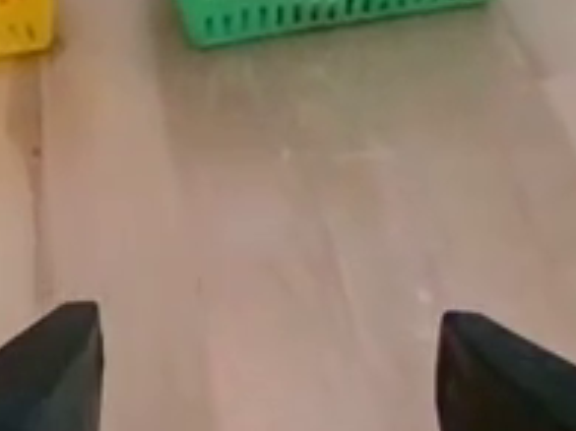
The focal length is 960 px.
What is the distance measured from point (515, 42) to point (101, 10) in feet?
0.548

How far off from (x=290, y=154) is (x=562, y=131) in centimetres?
9.7

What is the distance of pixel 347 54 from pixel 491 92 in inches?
2.23

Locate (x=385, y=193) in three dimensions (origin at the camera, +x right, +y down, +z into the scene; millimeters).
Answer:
(32, -8, 335)

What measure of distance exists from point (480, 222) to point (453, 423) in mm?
231

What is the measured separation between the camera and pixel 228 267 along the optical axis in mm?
315

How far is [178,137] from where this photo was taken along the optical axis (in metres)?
0.350

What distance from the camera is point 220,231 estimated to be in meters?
0.323

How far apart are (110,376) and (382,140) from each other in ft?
0.428

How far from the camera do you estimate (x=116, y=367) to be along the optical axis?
292 millimetres

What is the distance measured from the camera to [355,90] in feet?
1.201

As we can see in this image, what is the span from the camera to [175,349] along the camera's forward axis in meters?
0.296

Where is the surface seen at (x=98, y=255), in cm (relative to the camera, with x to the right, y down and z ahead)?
(-6.4, 1.3, 31.7)

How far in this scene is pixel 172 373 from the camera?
290mm

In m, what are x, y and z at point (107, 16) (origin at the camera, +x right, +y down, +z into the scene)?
(-0.075, -0.083, 0.391)

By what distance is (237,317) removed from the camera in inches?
11.92

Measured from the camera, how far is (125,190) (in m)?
0.335
